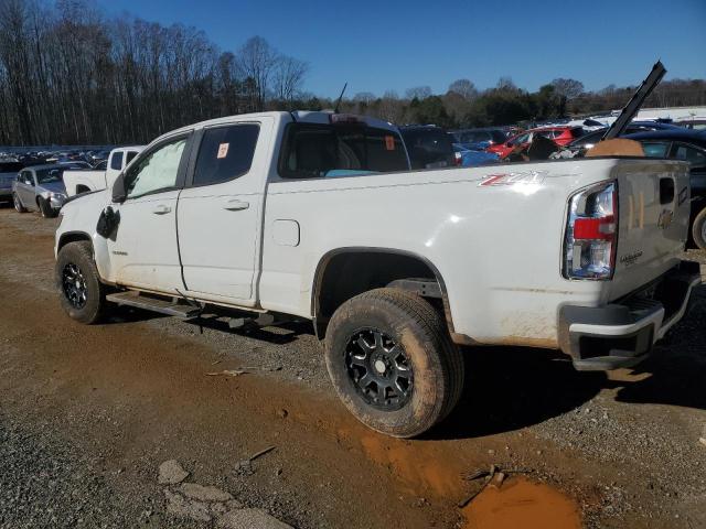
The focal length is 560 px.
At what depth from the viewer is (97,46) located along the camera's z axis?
77000 mm

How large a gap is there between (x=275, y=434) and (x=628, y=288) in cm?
225

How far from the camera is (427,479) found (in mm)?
3031

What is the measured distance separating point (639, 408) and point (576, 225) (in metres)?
1.75

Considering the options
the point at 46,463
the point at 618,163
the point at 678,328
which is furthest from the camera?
the point at 678,328

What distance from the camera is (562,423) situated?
3.55m

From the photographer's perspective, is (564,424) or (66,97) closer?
(564,424)

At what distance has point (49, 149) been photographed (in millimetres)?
53812

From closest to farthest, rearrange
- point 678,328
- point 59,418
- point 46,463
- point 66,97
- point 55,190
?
point 46,463 < point 59,418 < point 678,328 < point 55,190 < point 66,97

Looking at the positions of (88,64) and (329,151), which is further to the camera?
(88,64)

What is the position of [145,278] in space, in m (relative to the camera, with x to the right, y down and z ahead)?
(-1.88, 0.12, 5.11)

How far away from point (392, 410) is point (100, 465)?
1.73 m

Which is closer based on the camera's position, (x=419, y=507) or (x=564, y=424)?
(x=419, y=507)

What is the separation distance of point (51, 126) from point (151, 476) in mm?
85493

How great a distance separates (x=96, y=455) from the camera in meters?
3.38

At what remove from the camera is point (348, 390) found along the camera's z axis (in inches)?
142

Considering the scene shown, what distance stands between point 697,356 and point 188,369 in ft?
13.5

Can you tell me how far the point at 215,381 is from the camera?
176 inches

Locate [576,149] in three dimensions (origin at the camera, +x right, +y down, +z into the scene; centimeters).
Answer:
(383, -198, 969)

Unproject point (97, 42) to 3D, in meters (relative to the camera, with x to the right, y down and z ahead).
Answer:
(-34.53, -30.05, 76.38)

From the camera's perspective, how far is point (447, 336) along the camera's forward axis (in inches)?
125

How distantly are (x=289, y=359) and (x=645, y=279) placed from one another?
2.88 meters

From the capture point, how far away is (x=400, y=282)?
3469 millimetres
